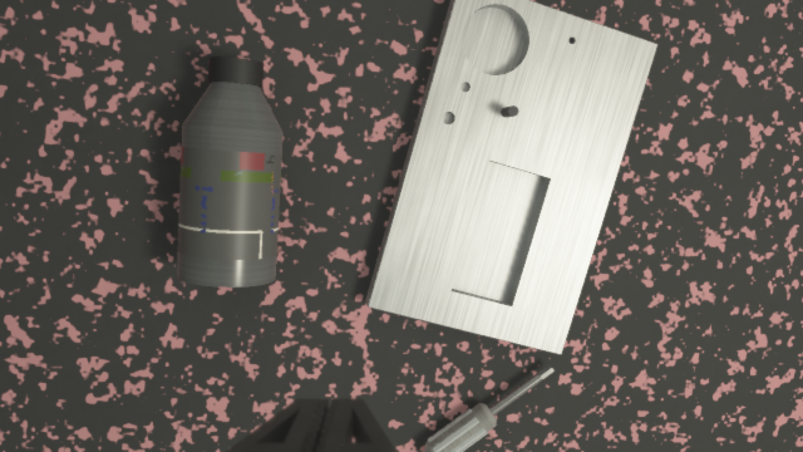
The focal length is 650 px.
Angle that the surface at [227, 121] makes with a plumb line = 60 degrees
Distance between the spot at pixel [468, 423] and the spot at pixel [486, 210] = 13.9 cm
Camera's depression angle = 80 degrees
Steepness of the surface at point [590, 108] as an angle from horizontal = 0 degrees
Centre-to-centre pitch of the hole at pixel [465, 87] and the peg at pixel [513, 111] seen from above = 3.0 cm
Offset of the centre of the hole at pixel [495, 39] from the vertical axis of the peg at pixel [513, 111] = 4.4 cm
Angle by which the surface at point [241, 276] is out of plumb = 68 degrees
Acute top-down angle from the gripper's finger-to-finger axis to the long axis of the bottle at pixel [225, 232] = 85 degrees
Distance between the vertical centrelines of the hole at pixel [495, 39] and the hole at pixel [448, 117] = 5.5 cm
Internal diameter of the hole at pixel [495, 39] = 4.2 cm
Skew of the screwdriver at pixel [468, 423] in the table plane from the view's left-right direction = 35 degrees
